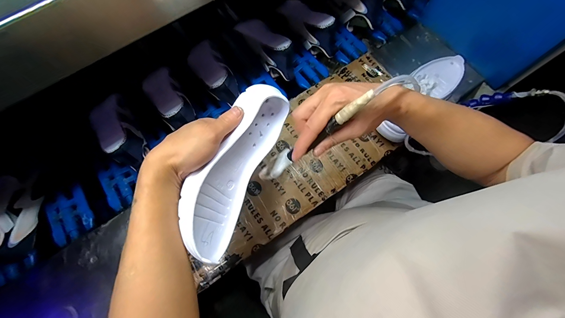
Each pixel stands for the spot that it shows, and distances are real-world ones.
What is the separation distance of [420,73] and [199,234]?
0.618 metres

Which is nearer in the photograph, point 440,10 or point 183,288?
point 183,288

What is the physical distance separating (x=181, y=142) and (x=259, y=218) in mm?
296

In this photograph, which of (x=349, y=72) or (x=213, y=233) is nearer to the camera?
(x=213, y=233)

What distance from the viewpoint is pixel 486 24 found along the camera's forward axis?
64.4cm

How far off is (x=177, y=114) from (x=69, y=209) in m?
0.350

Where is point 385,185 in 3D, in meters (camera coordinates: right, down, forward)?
(0.271, 0.069, 0.656)

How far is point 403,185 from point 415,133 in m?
0.357

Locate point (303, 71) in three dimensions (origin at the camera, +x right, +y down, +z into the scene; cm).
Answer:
(5.8, -24.5, 70.1)

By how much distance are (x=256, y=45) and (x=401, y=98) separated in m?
0.449

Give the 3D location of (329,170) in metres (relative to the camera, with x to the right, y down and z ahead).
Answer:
(0.109, 0.026, 0.573)

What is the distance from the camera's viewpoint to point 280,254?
1.930 ft

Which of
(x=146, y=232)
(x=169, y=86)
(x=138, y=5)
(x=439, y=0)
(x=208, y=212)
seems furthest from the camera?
(x=439, y=0)

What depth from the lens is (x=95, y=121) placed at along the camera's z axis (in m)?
0.588

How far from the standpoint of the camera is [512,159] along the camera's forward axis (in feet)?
1.087

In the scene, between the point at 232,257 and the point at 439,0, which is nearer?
the point at 232,257

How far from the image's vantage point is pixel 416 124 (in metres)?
0.332

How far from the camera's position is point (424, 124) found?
0.330m

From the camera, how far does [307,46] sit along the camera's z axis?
712 mm

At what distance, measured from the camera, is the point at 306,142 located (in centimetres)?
30.4

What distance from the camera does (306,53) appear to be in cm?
72.2

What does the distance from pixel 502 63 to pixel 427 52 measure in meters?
0.223

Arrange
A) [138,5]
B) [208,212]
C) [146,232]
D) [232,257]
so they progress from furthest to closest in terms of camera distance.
[232,257]
[138,5]
[208,212]
[146,232]
